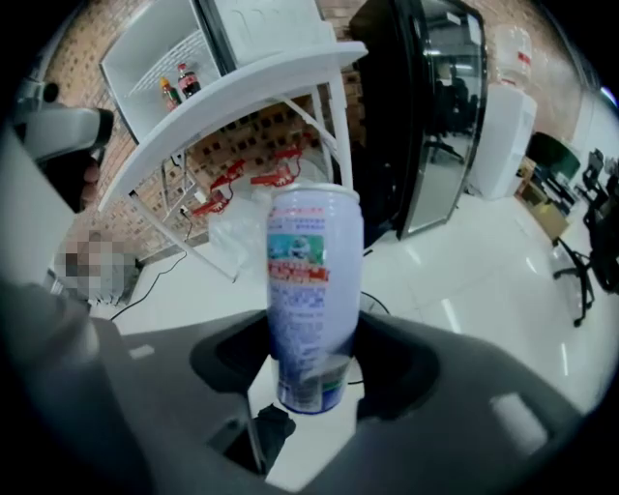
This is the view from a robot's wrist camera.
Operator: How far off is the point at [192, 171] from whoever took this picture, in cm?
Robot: The point at [192, 171] sits about 71.7cm away.
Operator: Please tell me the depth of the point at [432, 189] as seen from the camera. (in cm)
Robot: Roughly 48.2cm.
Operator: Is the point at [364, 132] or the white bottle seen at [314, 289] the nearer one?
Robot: The white bottle seen at [314, 289] is closer.
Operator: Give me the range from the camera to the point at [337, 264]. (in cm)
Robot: 6.1cm.
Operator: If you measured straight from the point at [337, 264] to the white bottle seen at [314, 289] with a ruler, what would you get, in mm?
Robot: Estimated: 14mm.
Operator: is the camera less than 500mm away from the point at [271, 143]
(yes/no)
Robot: No
